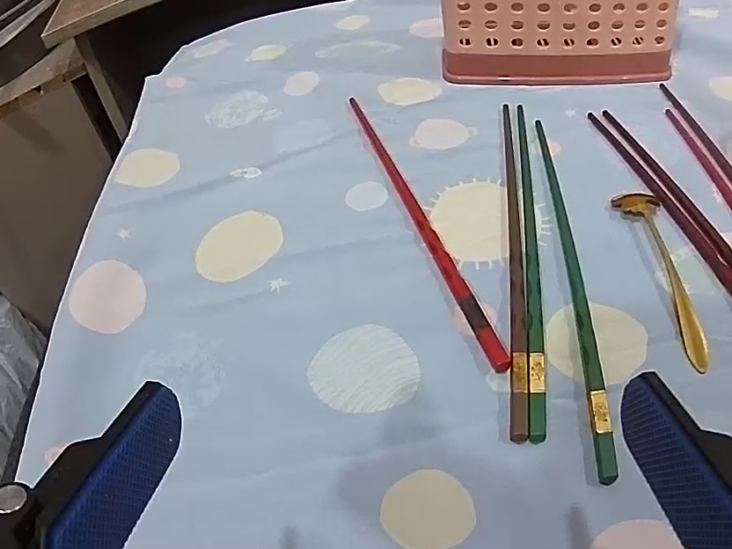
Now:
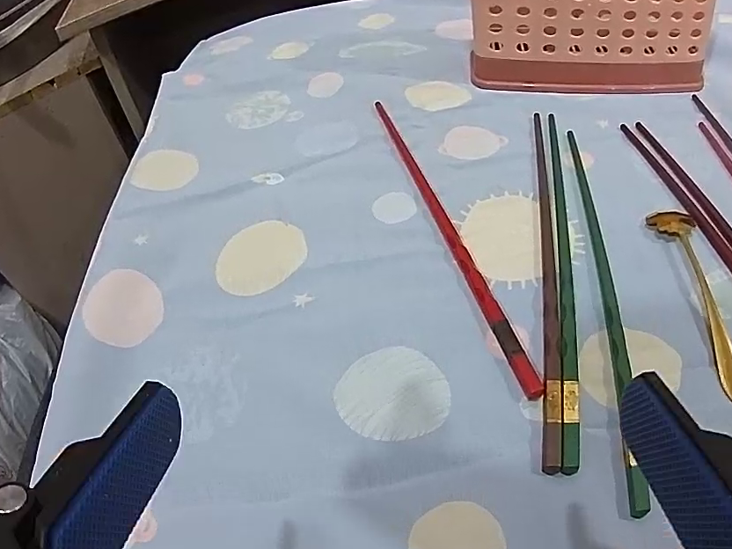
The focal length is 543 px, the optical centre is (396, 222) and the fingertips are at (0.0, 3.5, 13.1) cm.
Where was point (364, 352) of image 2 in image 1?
[337, 331]
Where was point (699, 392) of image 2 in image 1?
[666, 365]
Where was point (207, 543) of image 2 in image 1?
[187, 517]
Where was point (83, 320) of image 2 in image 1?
[69, 308]
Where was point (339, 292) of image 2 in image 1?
[313, 276]
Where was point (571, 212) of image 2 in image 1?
[538, 196]
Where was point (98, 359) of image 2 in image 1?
[83, 347]
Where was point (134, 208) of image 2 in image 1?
[118, 205]
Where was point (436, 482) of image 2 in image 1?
[407, 452]
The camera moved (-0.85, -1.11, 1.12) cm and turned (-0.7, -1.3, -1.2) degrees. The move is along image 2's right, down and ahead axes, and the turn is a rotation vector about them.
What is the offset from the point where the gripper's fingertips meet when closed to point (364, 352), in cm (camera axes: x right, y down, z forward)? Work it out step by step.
Same point in image 1: (337, 331)
Lens distortion: small
Without the rotation = (337, 331) rotated by (0.7, 1.3, 1.2) degrees = (347, 323)
Disparity in y = 323 - 352 = -29 px
Pixels from centre = 323 - 222 = 101 px
Depth = (focal length × move down - pixels from centre × move ahead) / disparity = (543 × (-1.11) - 101 × 1.12) / (-29) = (-602.73 - 113.12) / (-29) = -715.85 / (-29) = 24.7 cm
Right of the camera ≈ -1.5 cm
Down from the camera ≈ 6.1 cm
From the fingertips = (right, down, depth) - fingertips = (-1.5, 6.1, 24.7) - (0.0, 3.5, 13.1) = (-1.5, 2.6, 11.6) cm
Between the fingers? no
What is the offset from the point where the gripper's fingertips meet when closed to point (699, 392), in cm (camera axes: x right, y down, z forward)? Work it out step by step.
Same point in image 1: (666, 365)
Lens distortion: too large to triangulate
Depth ≈ 20.1 cm
Right of the camera ≈ 13.2 cm
Down from the camera ≈ 7.4 cm
From the fingertips = (right, down, depth) - fingertips = (13.2, 7.4, 20.1) - (0.0, 3.5, 13.1) = (13.2, 3.9, 7.0) cm
Between the fingers? no
